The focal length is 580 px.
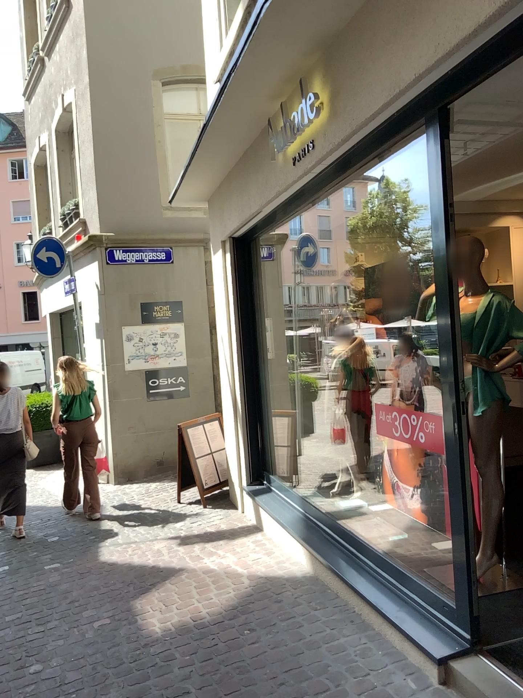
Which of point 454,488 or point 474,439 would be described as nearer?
point 454,488

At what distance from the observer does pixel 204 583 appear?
12.0ft

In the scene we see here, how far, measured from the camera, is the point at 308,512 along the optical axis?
13.6 ft

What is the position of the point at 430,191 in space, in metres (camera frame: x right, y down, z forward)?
(0.69, -0.64, 2.38)

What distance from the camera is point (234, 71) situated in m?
2.99

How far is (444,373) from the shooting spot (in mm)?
2373

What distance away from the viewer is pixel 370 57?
94.9 inches

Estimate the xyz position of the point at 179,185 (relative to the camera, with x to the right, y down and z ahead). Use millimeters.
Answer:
(-682, -1330, 4793)

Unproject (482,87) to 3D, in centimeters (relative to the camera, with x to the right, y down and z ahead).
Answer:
(83, -98, 220)

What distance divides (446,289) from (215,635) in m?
2.06

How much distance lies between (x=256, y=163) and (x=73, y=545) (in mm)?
3405

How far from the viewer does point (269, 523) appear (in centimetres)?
458

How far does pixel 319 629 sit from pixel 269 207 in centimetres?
256

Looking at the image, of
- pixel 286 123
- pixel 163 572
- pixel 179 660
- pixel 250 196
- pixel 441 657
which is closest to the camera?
pixel 441 657

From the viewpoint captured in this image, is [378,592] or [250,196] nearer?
[378,592]

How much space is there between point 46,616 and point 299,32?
348 cm

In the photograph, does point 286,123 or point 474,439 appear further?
point 286,123

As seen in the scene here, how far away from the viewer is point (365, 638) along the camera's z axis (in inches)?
108

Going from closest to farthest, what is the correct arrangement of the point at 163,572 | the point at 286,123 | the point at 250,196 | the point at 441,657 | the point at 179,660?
the point at 441,657, the point at 179,660, the point at 286,123, the point at 163,572, the point at 250,196

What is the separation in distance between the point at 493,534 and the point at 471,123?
2025mm

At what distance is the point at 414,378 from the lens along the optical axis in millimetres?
3467

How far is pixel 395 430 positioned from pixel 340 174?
1.39 meters

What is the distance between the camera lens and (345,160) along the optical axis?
296cm
